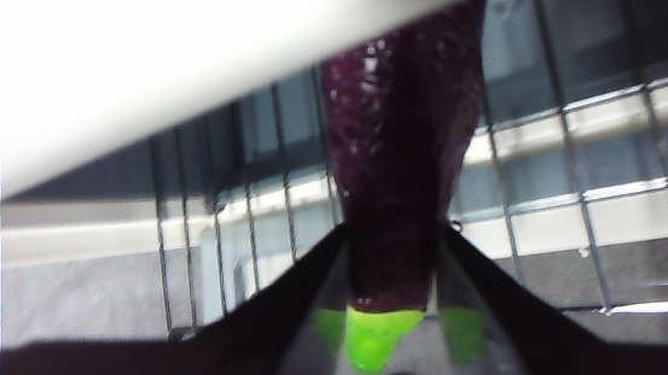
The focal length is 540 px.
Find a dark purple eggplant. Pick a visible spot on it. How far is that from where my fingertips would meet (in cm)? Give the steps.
Where the fingertips would meet: pixel (395, 236), depth ≈ 13.4 cm
Dark purple eggplant: pixel (404, 92), depth ≈ 10.5 cm
Ahead = object depth − fingertip depth = 10.5 − 13.4 = -2.9 cm
Right of the fingertips ≈ 0.2 cm
Down from the fingertips ≈ -3.4 cm
Total distance = √(ahead² + right² + down²) = √((-2.9)² + 0.2² + (-3.4)²) = 4.5 cm
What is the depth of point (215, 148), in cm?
30.0
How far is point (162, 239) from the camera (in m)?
0.277
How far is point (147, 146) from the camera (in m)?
0.272
